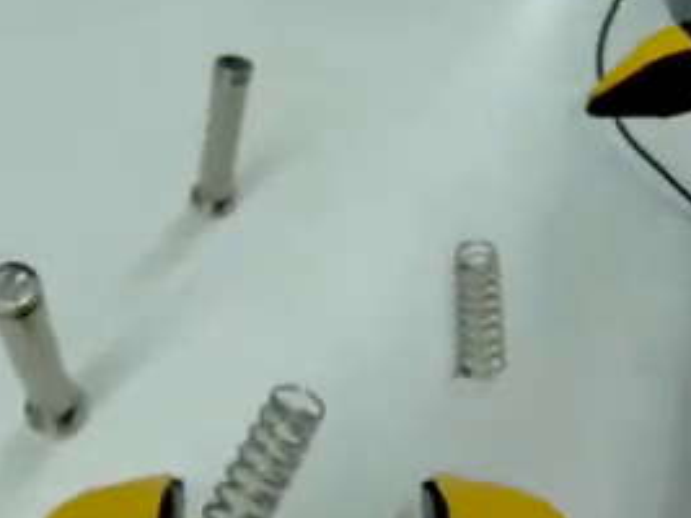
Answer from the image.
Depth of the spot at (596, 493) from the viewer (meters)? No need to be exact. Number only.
0.16
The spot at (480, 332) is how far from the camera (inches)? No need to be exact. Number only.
7
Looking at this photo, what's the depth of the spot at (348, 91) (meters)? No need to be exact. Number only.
0.27
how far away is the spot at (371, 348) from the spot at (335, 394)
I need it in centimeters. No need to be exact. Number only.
2
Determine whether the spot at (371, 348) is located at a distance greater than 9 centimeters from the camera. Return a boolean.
True
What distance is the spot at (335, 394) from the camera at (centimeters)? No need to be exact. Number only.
16
